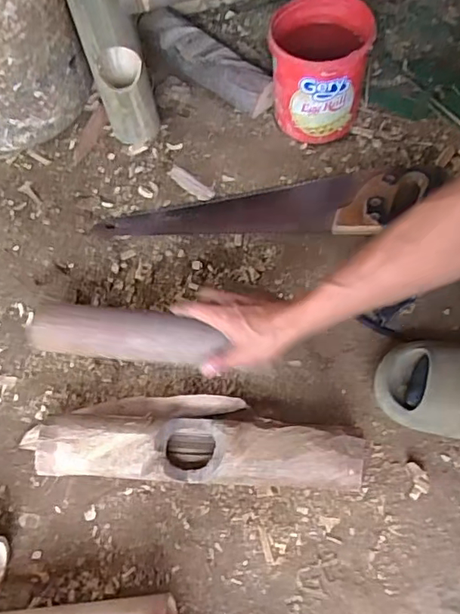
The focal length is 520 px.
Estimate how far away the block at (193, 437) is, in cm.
62.2
